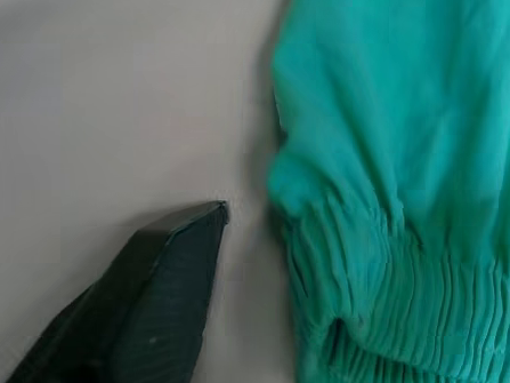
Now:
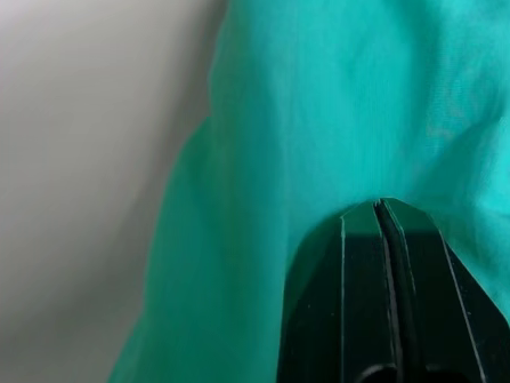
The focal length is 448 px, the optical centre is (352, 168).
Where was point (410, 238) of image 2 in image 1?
moved
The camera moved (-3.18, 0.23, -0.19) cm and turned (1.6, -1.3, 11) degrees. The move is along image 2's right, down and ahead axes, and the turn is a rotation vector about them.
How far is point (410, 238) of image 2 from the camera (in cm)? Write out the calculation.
Same point in image 1: it moved, so can't triangulate
Depth by eye ~ 7.2 cm
